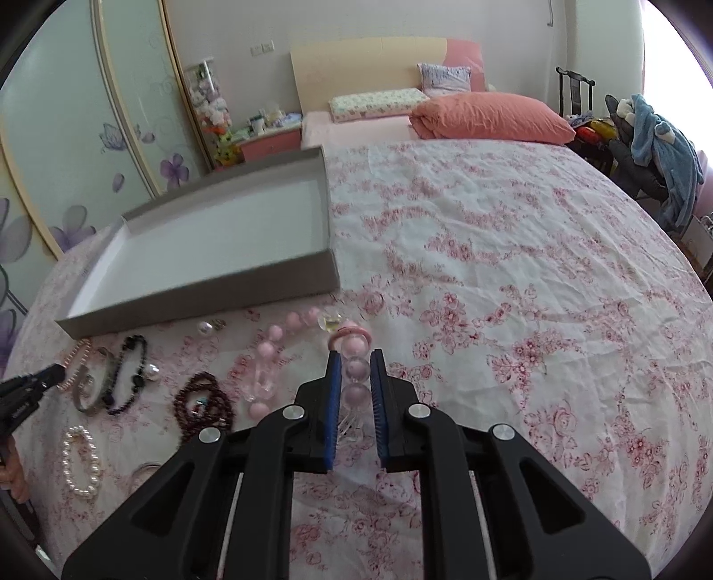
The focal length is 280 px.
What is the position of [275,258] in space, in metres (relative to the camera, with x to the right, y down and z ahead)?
(-0.064, -0.025, 0.213)

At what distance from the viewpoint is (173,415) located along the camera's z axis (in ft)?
0.43

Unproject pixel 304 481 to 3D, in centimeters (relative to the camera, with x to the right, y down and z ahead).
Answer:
(-2.4, 9.1, 10.5)

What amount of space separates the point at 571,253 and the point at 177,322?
325 mm

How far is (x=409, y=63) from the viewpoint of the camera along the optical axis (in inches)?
59.24

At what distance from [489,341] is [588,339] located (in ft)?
0.25

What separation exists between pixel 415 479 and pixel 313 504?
0.159 feet

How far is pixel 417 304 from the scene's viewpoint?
166 millimetres

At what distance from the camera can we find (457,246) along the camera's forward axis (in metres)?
0.20

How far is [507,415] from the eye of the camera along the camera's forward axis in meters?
0.11

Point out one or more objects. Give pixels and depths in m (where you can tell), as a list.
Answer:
- flowered spread (512, 290): 0.162 m
- small pearl earring (205, 327): 0.164 m
- big pink bead necklace (274, 335)
- shallow grey box (196, 304): 0.170 m
- orange pillow (490, 118): 0.838 m

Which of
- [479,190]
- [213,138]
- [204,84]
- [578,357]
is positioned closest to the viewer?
[578,357]

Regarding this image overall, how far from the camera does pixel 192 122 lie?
1598 millimetres

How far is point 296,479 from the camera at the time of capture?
0.11 meters

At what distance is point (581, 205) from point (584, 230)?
0.185 ft

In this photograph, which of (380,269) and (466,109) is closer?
(380,269)

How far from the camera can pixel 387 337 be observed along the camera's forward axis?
15.4cm

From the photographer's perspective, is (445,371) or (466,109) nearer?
(445,371)
